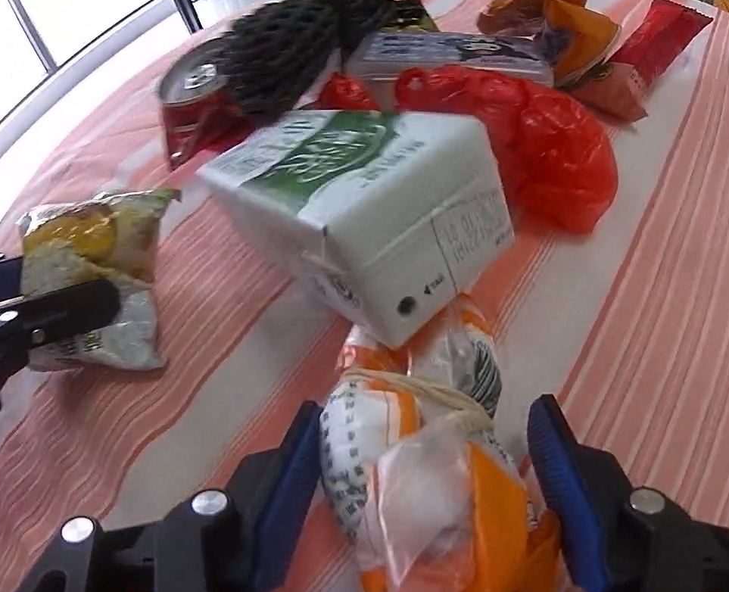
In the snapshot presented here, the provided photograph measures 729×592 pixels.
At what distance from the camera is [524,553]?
2.89 inches

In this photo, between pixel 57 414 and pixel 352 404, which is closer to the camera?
pixel 352 404

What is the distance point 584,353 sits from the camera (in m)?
0.138

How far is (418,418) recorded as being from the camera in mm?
99

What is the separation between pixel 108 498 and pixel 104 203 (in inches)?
4.56

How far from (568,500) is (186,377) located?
5.64 inches

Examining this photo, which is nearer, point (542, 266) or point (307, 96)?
point (542, 266)

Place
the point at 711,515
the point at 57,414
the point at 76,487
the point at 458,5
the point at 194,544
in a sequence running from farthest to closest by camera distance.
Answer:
1. the point at 458,5
2. the point at 57,414
3. the point at 76,487
4. the point at 711,515
5. the point at 194,544

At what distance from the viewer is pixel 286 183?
0.398 ft

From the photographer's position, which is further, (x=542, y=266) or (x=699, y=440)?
(x=542, y=266)

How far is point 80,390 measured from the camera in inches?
7.14

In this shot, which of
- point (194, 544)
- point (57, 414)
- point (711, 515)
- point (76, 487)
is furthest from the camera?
point (57, 414)

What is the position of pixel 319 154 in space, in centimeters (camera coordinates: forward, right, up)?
(12.7, -1.3, 4.0)

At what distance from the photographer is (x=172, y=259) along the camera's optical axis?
8.37 inches

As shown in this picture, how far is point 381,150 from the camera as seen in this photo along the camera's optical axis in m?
0.112

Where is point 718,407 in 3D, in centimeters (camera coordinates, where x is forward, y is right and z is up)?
(11.3, 11.0, -3.6)

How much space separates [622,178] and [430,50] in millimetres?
105

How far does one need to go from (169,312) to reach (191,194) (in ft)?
0.255

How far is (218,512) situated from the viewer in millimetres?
75

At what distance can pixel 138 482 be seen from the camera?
149 mm

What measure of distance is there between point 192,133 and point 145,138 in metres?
0.118

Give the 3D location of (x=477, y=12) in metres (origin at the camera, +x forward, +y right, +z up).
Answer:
(0.297, 0.078, 0.215)

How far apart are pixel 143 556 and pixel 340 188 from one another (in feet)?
0.290
